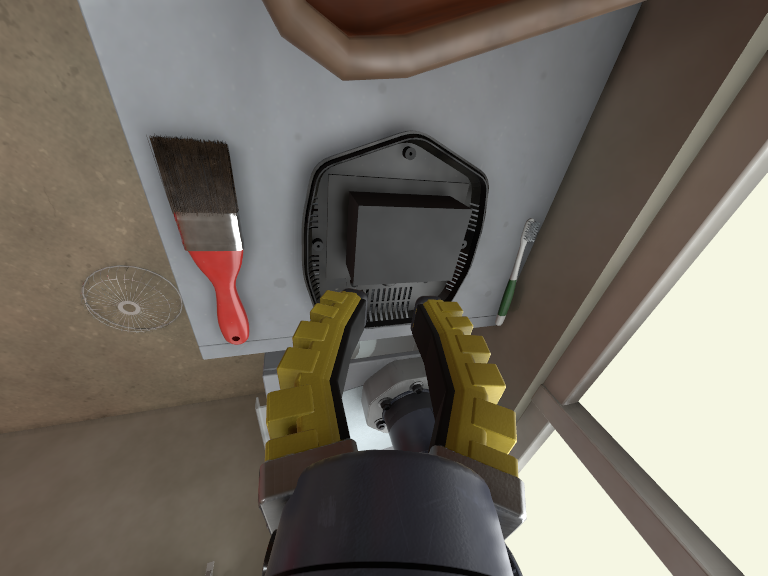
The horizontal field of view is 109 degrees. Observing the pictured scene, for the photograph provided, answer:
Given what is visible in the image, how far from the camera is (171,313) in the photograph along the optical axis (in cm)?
124.4

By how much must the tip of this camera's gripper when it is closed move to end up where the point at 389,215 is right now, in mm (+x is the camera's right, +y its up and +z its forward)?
(2, 85, 126)

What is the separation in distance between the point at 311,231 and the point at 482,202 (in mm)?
191

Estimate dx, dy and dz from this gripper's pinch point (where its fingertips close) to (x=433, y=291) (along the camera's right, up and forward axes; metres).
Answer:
(0.067, 0.014, 0.262)

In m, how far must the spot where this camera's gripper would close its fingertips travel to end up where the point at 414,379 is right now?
0.362

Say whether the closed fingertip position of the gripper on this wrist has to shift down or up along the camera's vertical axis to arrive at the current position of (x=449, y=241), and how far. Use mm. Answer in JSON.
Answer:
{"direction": "up", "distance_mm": 67}

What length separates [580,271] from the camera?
33.4cm

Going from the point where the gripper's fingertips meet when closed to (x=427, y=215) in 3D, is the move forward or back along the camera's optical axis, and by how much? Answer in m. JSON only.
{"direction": "forward", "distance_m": 0.136}

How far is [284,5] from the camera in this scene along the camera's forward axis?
0.103 m

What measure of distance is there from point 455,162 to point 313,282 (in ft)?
0.661

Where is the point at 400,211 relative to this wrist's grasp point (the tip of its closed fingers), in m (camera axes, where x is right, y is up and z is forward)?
(0.012, 0.089, 0.127)

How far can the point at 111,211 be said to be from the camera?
97.2 cm

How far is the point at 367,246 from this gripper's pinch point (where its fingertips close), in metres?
0.150

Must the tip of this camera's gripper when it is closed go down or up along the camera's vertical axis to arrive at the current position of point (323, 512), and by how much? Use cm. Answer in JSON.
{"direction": "down", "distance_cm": 2.1}

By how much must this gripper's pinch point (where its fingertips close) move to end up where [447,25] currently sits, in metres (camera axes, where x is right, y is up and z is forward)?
(0.026, 0.136, 0.000)

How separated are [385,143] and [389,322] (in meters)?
0.216

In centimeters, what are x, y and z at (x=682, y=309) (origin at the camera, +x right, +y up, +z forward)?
(31.9, -2.3, 29.1)

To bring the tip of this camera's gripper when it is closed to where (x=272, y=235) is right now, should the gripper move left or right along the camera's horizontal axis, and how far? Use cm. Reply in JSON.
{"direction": "left", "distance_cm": 11.8}

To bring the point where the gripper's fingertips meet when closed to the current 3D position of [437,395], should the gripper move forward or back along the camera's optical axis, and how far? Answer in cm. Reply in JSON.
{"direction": "back", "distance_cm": 2.5}

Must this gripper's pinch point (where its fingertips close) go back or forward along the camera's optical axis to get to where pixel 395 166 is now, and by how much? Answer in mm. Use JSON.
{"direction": "forward", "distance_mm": 152}
